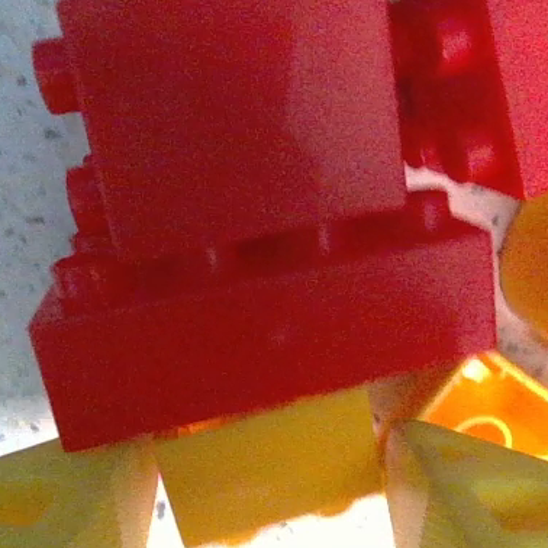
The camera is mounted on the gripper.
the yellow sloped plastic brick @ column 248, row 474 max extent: 3cm.
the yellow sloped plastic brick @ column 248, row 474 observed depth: 8cm.
